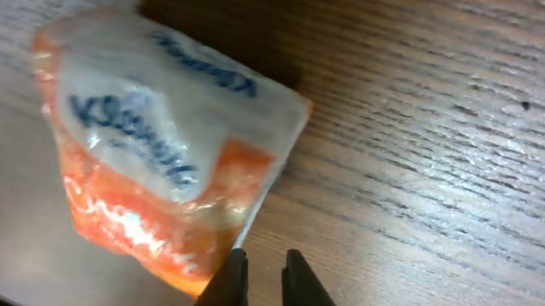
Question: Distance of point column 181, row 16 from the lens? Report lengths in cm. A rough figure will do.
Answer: That's 8 centimetres.

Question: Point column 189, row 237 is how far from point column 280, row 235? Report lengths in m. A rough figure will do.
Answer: Approximately 0.05 metres.

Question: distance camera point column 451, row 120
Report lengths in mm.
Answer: Estimated at 77 millimetres.

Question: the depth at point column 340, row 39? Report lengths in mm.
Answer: It's roughly 72 millimetres from the lens.

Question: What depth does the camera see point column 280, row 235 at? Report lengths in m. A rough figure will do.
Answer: Roughly 0.12 metres from the viewpoint.

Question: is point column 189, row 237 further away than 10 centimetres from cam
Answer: no

